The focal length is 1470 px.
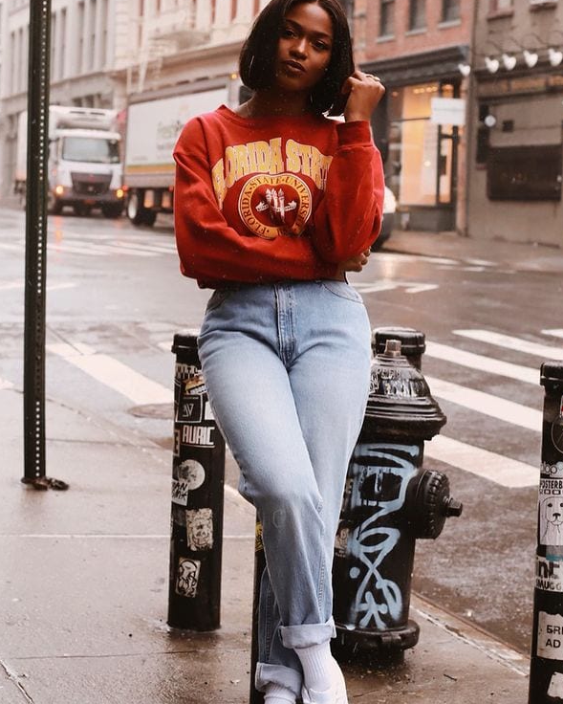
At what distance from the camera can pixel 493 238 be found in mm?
36948

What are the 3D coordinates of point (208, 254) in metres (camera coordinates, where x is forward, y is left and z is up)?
(3.66, 0.18, 0.24)

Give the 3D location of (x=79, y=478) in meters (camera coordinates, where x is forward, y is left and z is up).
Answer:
(7.33, 1.00, -0.63)

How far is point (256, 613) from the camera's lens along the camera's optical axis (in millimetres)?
4017

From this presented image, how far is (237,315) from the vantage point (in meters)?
3.71

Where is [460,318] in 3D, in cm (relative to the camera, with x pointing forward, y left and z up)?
(1647, -201, 38)

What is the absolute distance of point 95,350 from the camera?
13.5 metres

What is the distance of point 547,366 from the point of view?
4168 millimetres

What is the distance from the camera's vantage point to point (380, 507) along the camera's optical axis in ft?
15.0

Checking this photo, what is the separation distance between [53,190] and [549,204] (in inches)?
750

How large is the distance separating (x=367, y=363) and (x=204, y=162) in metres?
0.67

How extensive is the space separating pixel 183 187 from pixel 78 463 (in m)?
4.30

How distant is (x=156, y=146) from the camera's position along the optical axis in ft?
142

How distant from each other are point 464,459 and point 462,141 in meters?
30.1

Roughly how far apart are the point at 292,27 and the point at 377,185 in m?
0.46

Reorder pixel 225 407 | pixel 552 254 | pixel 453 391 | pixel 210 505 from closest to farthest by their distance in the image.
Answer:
pixel 225 407 < pixel 210 505 < pixel 453 391 < pixel 552 254

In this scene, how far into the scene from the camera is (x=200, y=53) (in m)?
48.8

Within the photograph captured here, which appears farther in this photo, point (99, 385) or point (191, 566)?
point (99, 385)

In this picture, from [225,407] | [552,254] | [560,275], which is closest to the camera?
[225,407]

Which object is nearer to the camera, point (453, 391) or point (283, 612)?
point (283, 612)

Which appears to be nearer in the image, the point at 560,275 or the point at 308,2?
the point at 308,2

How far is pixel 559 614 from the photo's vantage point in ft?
13.6

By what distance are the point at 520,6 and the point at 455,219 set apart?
5943 millimetres
